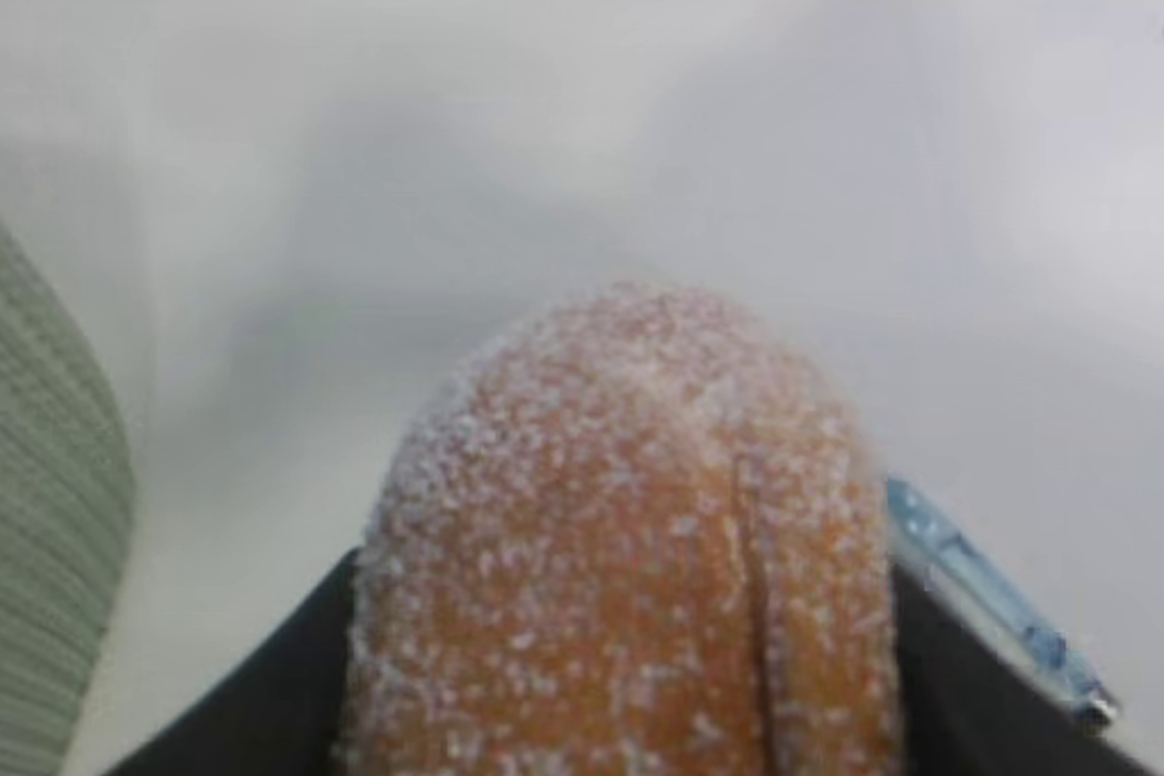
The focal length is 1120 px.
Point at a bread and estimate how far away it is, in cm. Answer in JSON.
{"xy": [624, 708], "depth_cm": 8.0}
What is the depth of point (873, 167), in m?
0.224
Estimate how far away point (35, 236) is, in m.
0.242
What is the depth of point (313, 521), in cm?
20.5
